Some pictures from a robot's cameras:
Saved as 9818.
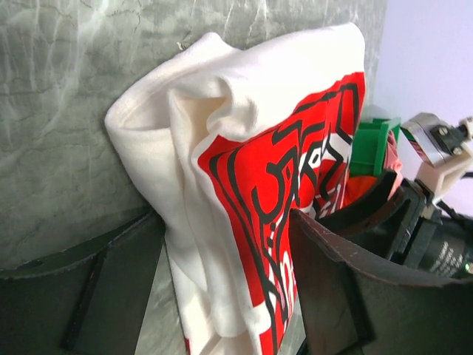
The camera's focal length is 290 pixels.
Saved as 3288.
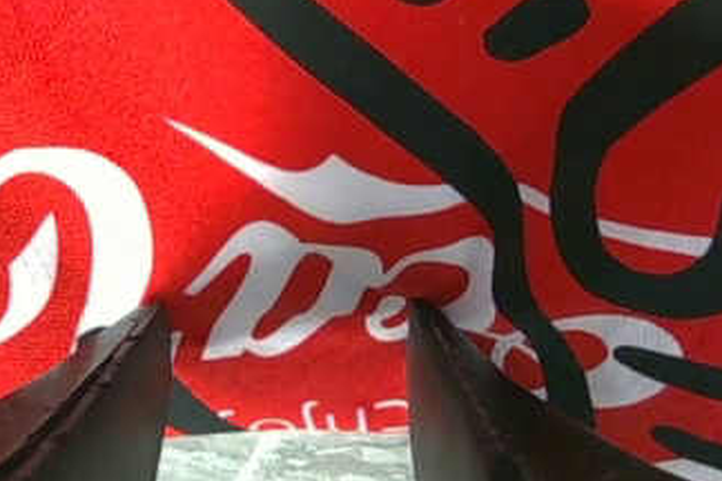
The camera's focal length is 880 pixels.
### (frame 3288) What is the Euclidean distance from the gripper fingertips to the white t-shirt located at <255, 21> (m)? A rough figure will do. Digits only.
0.06

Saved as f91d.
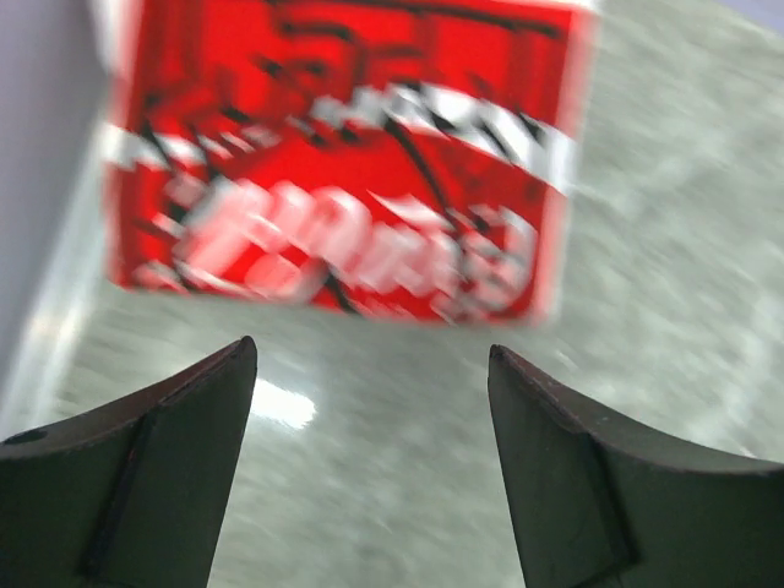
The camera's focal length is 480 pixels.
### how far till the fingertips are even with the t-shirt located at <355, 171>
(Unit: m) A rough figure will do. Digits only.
0.16

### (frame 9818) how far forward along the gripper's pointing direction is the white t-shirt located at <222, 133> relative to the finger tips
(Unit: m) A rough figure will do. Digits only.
0.01

